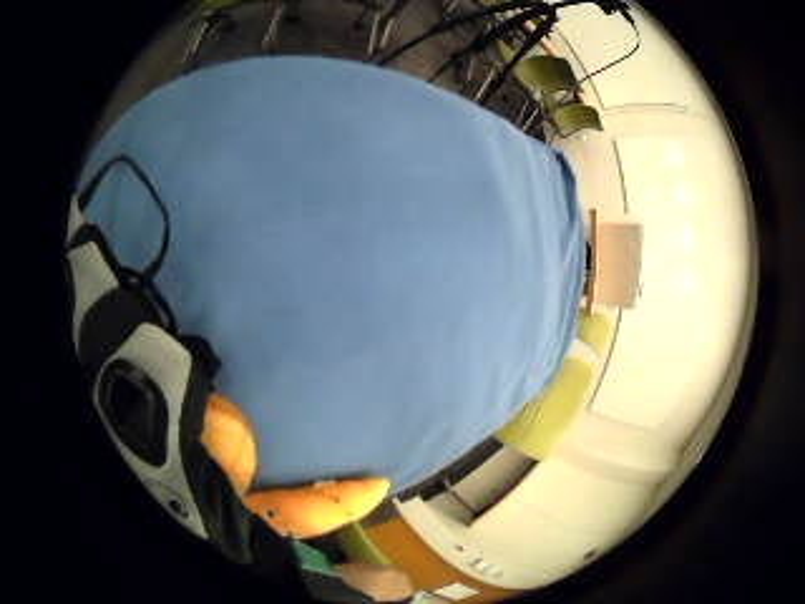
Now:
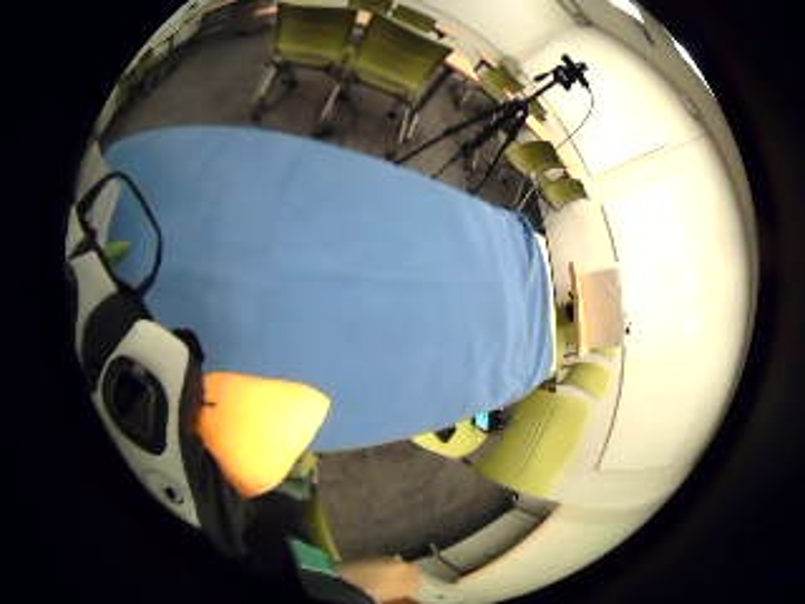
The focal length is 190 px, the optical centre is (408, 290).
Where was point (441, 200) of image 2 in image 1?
[447, 113]
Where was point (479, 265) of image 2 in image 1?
[516, 247]
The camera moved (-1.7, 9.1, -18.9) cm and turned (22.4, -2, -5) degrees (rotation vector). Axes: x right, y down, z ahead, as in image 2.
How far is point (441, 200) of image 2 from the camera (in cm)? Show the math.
In image 1: (447, 113)
Lens distortion: too large to triangulate
Depth ≈ 35.3 cm
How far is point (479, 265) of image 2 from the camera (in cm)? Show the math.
In image 1: (516, 247)
Lens distortion: too large to triangulate
Depth ≈ 38.1 cm
